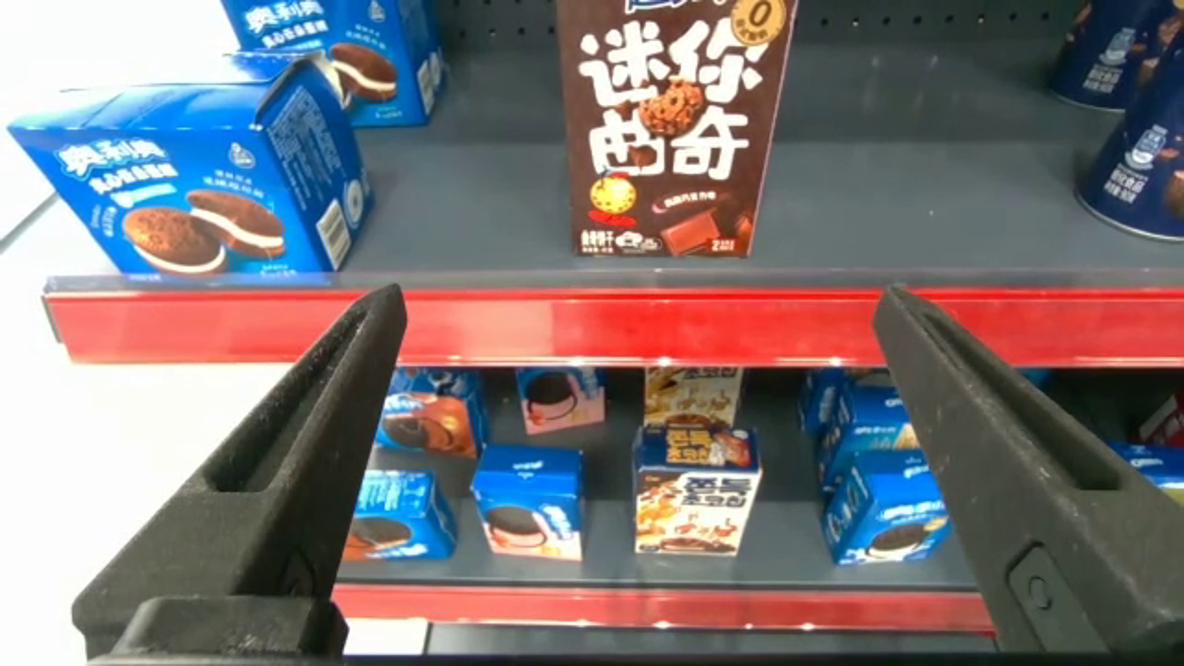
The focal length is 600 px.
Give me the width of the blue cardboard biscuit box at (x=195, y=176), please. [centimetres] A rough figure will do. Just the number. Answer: 9
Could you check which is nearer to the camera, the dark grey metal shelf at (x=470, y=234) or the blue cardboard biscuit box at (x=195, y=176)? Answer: blue cardboard biscuit box
